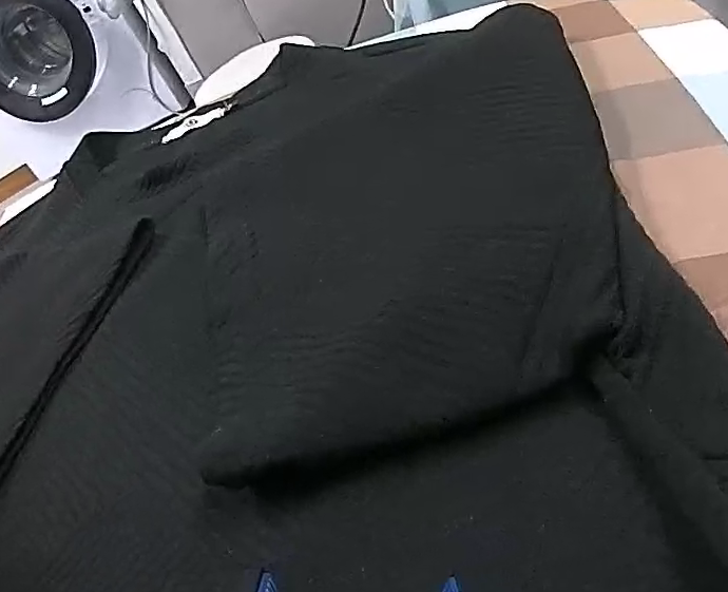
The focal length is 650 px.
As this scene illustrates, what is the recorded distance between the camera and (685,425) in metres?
0.15

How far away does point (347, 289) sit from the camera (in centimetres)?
24.1

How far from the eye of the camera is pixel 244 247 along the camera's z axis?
300 millimetres

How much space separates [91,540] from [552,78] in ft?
0.96

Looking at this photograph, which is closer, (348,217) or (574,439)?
(574,439)

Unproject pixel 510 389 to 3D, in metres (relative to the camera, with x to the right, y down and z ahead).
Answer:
(0.043, 0.026, 0.184)

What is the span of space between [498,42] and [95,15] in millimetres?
1874

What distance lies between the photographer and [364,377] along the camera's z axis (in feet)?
0.66

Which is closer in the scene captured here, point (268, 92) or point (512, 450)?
point (512, 450)

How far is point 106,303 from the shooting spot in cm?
32.4

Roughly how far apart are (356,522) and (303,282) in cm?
10.8

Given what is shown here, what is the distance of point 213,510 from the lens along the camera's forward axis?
0.20m

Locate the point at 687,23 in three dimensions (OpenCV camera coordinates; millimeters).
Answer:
(197, -180, 345)

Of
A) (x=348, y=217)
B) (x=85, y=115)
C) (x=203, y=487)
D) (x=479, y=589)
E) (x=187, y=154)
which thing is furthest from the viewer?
(x=85, y=115)

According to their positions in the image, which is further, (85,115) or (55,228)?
(85,115)

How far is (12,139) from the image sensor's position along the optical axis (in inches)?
85.29

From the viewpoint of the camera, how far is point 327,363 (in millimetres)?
211

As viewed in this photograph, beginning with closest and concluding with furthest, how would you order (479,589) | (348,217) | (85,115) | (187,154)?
(479,589) → (348,217) → (187,154) → (85,115)

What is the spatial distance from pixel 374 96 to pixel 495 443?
243mm

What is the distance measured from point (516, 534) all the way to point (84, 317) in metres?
0.25

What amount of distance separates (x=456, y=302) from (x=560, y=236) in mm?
45

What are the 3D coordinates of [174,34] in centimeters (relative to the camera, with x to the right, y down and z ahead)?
(-53.2, -78.5, 173.2)

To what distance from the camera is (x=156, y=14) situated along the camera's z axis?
5.511 feet
